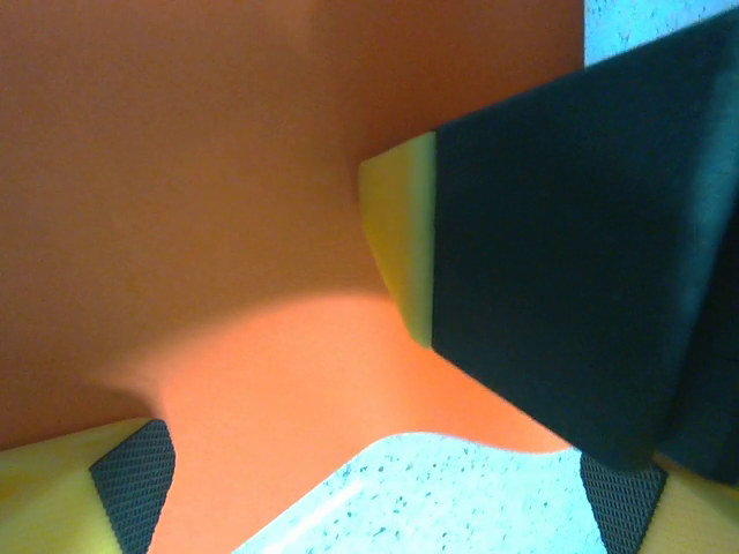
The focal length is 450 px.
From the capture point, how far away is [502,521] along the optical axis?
7.73 inches

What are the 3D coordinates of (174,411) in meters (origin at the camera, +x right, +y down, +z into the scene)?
(-0.042, 0.029, 0.096)

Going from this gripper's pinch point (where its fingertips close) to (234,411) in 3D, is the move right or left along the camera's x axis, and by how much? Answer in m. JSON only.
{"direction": "left", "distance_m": 0.033}

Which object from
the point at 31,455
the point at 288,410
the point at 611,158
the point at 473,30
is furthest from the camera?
the point at 473,30

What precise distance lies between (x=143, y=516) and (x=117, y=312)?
3.9 centimetres

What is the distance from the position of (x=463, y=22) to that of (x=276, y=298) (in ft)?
0.325

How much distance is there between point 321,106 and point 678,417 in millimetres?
93

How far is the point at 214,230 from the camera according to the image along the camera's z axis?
0.096 m

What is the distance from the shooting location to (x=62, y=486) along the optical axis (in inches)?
2.51

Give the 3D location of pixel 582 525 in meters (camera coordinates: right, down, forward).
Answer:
(0.124, 0.145, 0.258)

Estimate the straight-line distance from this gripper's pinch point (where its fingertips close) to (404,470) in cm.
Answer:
6.4

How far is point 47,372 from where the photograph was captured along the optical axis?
80mm

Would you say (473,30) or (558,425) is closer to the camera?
(558,425)

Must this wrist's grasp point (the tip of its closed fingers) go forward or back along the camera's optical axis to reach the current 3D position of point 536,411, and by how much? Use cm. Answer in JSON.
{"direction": "back", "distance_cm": 2.3}

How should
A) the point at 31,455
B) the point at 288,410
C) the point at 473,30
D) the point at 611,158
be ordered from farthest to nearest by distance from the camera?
1. the point at 473,30
2. the point at 288,410
3. the point at 31,455
4. the point at 611,158

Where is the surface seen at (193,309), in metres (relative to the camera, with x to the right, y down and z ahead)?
(-0.037, 0.007, 0.095)

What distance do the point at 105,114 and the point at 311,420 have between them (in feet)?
0.279

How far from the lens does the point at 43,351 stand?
0.260ft

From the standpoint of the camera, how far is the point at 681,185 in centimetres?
4.7

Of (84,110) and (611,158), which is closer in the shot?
(611,158)

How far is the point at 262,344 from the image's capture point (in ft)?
0.352

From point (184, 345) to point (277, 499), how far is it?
0.167 ft

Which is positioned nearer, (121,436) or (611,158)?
(611,158)

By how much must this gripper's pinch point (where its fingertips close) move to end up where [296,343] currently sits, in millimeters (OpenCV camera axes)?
(-20, -17, 20)

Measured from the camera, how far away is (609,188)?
52 mm

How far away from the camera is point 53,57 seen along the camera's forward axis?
0.243 feet

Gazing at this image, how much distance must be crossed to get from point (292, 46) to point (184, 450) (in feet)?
0.306
